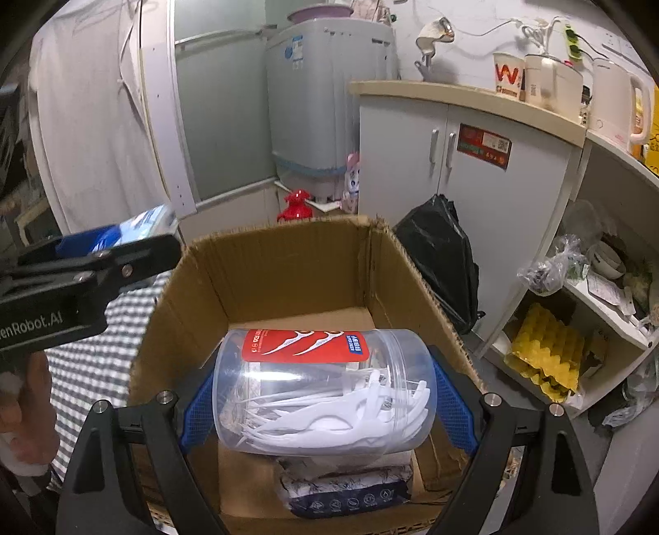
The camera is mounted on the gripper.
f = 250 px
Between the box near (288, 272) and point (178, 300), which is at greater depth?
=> box near (288, 272)
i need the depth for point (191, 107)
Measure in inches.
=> 34.0
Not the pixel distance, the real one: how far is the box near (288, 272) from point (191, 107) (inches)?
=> 44.4
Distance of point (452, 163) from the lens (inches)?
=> 22.8
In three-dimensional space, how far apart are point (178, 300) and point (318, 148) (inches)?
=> 33.3
